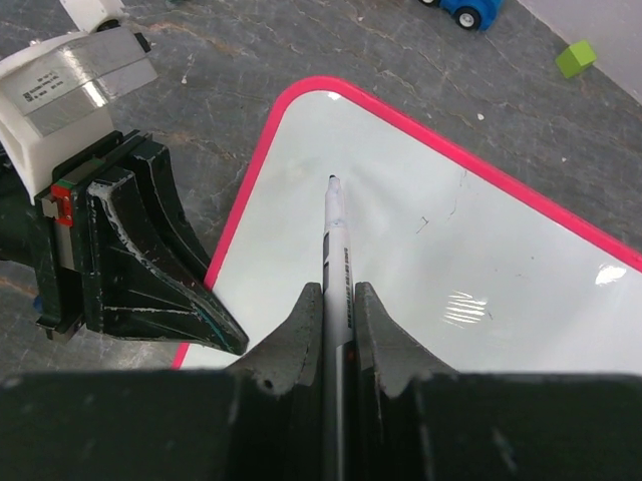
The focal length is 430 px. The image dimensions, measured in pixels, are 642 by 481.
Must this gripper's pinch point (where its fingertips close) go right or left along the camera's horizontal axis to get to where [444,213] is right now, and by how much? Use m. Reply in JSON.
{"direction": "right", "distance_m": 0.046}

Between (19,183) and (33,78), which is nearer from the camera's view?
(33,78)

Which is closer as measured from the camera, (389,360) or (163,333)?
(389,360)

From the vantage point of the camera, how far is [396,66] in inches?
16.99

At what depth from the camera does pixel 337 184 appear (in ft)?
0.596

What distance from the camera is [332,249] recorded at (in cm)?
14.7

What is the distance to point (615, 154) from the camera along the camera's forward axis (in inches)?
17.35

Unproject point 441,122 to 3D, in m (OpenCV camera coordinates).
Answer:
(0.121, -0.117, 0.424)

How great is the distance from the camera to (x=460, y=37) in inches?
17.67

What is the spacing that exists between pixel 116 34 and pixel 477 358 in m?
0.215

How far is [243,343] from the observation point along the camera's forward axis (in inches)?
9.99

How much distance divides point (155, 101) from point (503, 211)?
33.1cm

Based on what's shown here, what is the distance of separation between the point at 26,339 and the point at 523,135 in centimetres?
47.8

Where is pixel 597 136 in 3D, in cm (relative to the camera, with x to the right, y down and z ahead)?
(29.5, -11.1, 44.3)

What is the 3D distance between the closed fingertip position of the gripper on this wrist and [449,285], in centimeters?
7.3

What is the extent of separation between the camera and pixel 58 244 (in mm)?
207

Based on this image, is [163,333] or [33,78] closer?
[33,78]

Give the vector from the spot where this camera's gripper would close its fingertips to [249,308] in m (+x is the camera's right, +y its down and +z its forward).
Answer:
(-0.047, 0.020, 0.096)

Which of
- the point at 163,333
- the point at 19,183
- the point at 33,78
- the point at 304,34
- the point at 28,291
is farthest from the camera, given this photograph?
the point at 304,34

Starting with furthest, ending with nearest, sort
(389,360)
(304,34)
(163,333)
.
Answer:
(304,34) > (163,333) > (389,360)

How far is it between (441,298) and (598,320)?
6.8 centimetres

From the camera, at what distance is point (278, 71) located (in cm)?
41.5

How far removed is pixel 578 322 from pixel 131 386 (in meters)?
0.201

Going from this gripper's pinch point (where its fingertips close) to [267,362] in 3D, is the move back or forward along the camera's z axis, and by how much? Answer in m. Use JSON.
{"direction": "back", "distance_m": 0.067}

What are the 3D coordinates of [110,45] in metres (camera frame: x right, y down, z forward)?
(-0.081, -0.076, 0.173)

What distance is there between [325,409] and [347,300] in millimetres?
39

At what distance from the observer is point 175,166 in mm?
384
